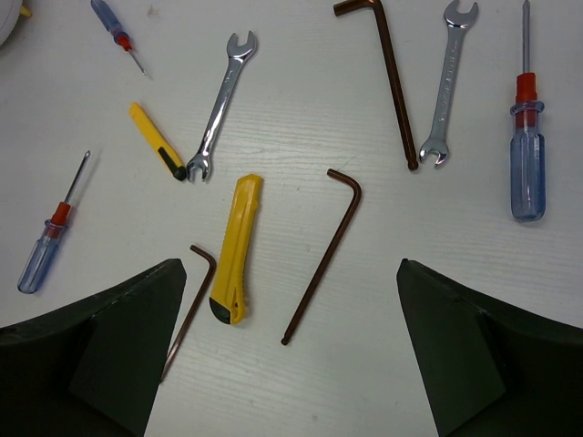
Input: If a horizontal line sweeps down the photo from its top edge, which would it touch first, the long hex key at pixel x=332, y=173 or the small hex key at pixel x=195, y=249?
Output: the long hex key
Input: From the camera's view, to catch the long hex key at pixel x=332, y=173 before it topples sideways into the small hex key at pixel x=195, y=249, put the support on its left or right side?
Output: left
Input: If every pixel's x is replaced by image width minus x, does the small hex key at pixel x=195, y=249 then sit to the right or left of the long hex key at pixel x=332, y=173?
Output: right
